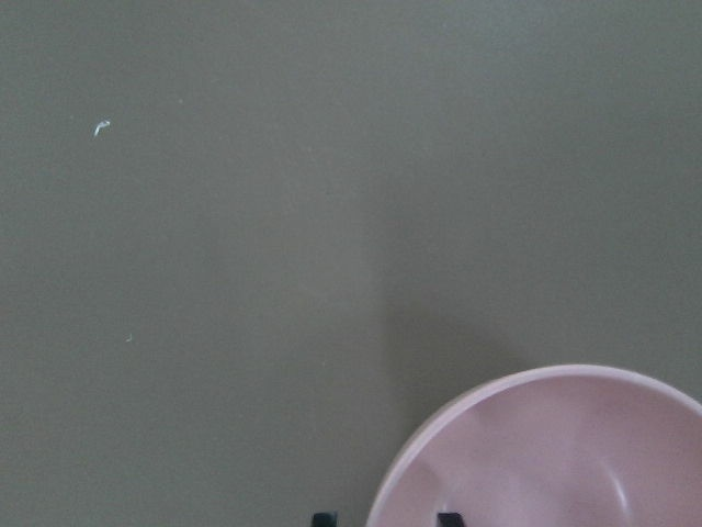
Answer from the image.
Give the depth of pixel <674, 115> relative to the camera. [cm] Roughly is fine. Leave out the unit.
22
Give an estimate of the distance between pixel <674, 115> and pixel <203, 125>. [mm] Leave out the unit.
201
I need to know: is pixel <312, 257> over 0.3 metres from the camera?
no
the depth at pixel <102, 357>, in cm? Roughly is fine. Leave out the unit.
20
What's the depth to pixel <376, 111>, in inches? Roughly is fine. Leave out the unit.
8
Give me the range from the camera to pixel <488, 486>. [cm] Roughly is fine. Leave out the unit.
20
